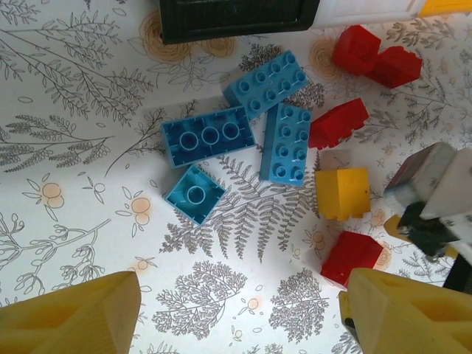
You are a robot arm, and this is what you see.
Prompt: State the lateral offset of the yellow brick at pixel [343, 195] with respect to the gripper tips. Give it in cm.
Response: To line the gripper up with the yellow brick at pixel [343, 195], it needs to move 8.3 cm to the right.

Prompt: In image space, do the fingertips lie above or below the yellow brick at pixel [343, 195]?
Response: The fingertips appear below the yellow brick at pixel [343, 195] in the shot.

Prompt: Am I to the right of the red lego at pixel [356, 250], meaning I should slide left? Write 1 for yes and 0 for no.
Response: 0

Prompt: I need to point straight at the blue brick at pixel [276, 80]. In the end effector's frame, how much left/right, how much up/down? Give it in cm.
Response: The in-plane displacement from the gripper axis to the blue brick at pixel [276, 80] amounts to 2.8 cm to the right and 4.1 cm up.

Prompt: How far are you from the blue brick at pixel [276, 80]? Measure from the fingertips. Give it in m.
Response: The blue brick at pixel [276, 80] is located 0.177 m from the end effector's fingertips.

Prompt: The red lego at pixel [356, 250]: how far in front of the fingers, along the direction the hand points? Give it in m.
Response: Ignoring sideways offset, the red lego at pixel [356, 250] is ahead of the fingertips along the gripper's axis by 0.120 m.

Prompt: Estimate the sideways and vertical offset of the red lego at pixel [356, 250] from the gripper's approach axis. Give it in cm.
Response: The sideways and vertical offset from the gripper's axis to the red lego at pixel [356, 250] is 9.7 cm to the right and 8.8 cm down.

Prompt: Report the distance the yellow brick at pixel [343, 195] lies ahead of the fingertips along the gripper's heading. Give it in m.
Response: Counting only the direction the gripper points, the yellow brick at pixel [343, 195] is ahead of the jaw tips by 0.134 m.

